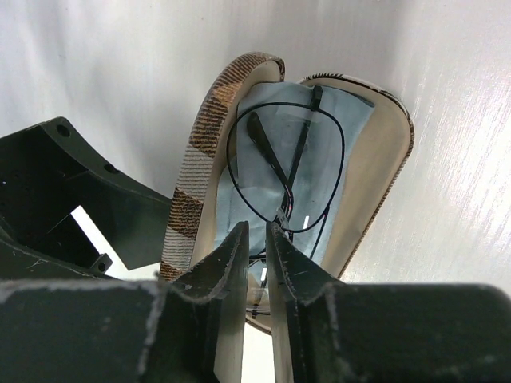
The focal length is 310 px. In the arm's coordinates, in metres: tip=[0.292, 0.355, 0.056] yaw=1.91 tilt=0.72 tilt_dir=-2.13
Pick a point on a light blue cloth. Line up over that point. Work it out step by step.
Light blue cloth: at (259, 183)
Going straight down, the gripper lands at: (264, 222)
Gap right in the image ≈ -0.002 m
Gap up in the image ≈ 0.020 m
Image right, in the arm's axes = (cos(yaw), sin(yaw)) = (cos(1.91), sin(1.91)) = (-0.333, 0.943)
Image up, in the arm's axes = (-sin(yaw), cos(yaw)) = (-0.943, -0.333)
Move = gap right × image right + gap up × image up = -0.002 × (-0.333, 0.943) + 0.020 × (-0.943, -0.333) = (-0.018, -0.009) m
New position = tip + move = (0.292, 0.355) + (-0.018, -0.009) = (0.274, 0.346) m
Distance to move = √((-0.018)² + (-0.009)²) = 0.02012 m
Lined up before the move (within 0.02 m)? 0.02012 ≥ 0.02, so no
